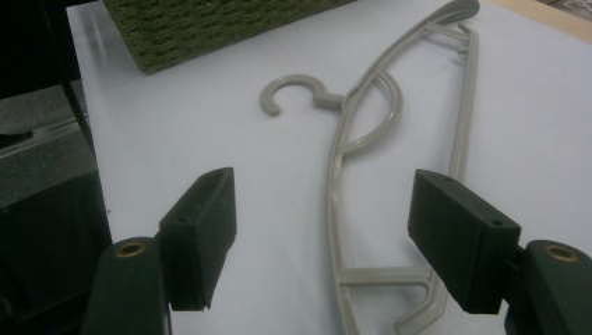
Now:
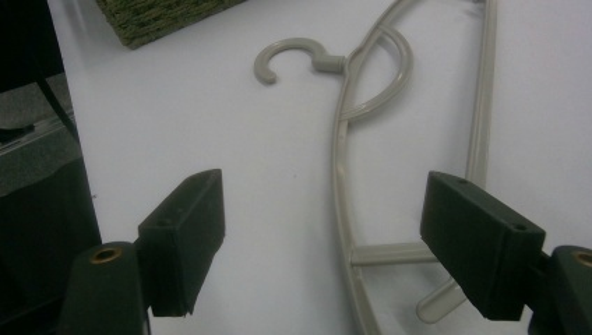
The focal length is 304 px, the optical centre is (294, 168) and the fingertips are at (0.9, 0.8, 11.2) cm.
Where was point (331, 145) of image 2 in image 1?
[327, 175]
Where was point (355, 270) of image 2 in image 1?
[343, 289]
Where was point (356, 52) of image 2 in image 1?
[353, 92]
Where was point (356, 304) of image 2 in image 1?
[343, 320]
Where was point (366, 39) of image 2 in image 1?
[362, 80]
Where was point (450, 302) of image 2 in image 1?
[424, 321]
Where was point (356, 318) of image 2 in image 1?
[343, 332]
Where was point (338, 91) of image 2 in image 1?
[335, 126]
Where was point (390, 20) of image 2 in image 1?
[383, 64]
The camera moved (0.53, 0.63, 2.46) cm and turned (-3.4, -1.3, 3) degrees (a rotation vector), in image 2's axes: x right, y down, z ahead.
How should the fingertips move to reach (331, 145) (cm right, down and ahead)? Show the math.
In image 1: (327, 175)
Lens distortion: small
Without the rotation = (327, 175) rotated by (3.4, 1.3, -3) degrees = (334, 155)
Shift in y = 155 - 145 = 10 px
Pixels from centre = 155 - 168 = -13 px
Depth = (focal length × move down - pixels from centre × move ahead) / shift = (304 × 0.63 - (-13) × 2.46) / 10 = (191.52 - (-31.98)) / 10 = 223.5 / 10 = 22.4 cm
Right of the camera = (x - centre x) × depth / focal length = (331 - 294) × 22.4 / 304 = 2.7 cm
Down from the camera = (y - centre y) × depth / focal length = (145 - 168) × 22.4 / 304 = -1.7 cm
From the fingertips = (right, down, depth) - fingertips = (2.7, -1.7, 22.4) - (0.9, 0.8, 11.2) = (1.8, -2.5, 11.2) cm
Between the fingers? no
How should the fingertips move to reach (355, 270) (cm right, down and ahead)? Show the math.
In image 1: (343, 289)
Lens distortion: small
Without the rotation = (343, 289) rotated by (3.4, 1.3, -3) degrees = (355, 266)
Shift in y = 266 - 270 = -4 px, too small to triangulate
Depth by eye ≈ 16.1 cm
Right of the camera = (x - centre x) × depth / focal length = (355 - 294) × 16.1 / 304 = 3.2 cm
Down from the camera = (y - centre y) × depth / focal length = (270 - 168) × 16.1 / 304 = 5.4 cm
From the fingertips = (right, down, depth) - fingertips = (3.2, 5.4, 16.1) - (0.9, 0.8, 11.2) = (2.3, 4.6, 4.9) cm
Between the fingers? no
